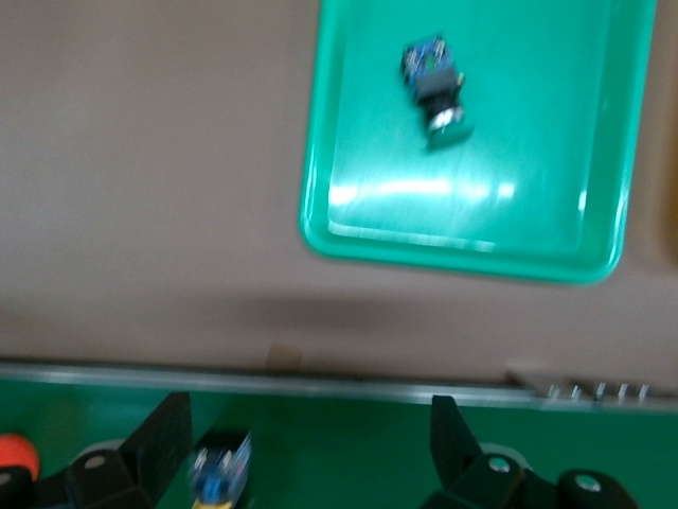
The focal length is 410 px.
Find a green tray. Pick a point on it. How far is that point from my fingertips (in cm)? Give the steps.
Where the fingertips would meet: at (314, 405), depth ≈ 16.4 cm
Green tray: at (523, 198), depth ≈ 33.9 cm
Forward = object depth - fingertip depth = 33.9 - 16.4 = 17.5 cm
Right of the fingertips ≈ 16.2 cm
Down from the fingertips ≈ -10.7 cm
Straight-line distance = sqrt(forward^2 + right^2 + down^2) = sqrt(17.5^2 + 16.2^2 + (-10.7)^2) = 26.1 cm
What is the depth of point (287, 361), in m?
0.35
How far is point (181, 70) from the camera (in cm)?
35.5
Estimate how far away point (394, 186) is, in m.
0.34
